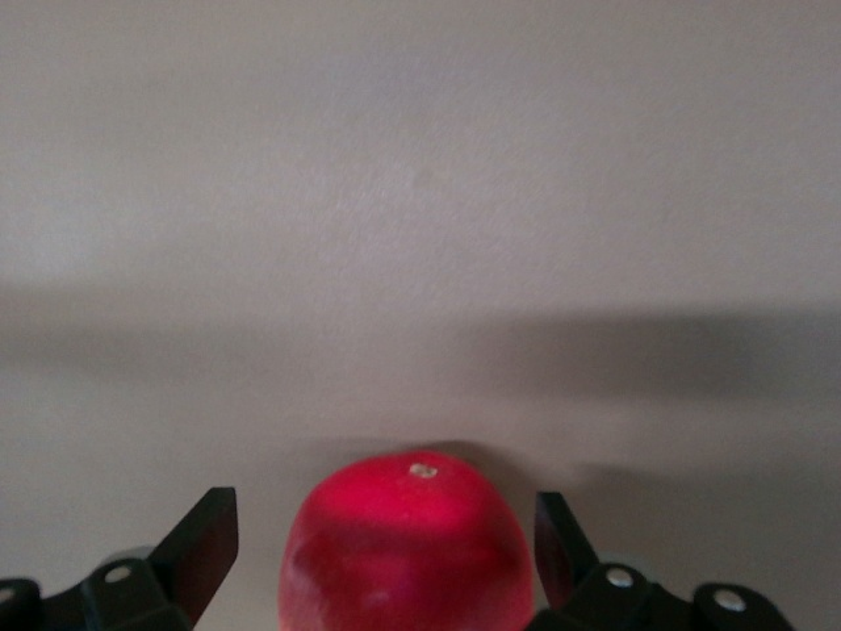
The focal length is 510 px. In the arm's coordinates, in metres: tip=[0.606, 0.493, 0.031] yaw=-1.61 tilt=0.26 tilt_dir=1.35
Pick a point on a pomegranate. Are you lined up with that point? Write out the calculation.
Pomegranate: pixel (406, 542)
Spot straight below the gripper: (390, 502)
Error right in the picture ≈ 0.011 m
Error up in the picture ≈ -0.001 m
Picture right, in the arm's axes = (cos(yaw), sin(yaw)) = (cos(-1.61), sin(-1.61)) = (-0.039, -0.999)
Picture up, in the arm's axes = (-sin(yaw), cos(yaw)) = (0.999, -0.039)
Move = error right × picture right + error up × picture up = 0.011 × (-0.039, -0.999) + (-0.001) × (0.999, -0.039) = (-0.001, -0.011) m
Target = tip + move = (0.606, 0.493) + (-0.001, -0.011) = (0.605, 0.482) m
Distance to move = √((-0.001)² + (-0.011)²) = 0.011 m
Lined up (within 0.02 m)? 0.011 < 0.02, so yes
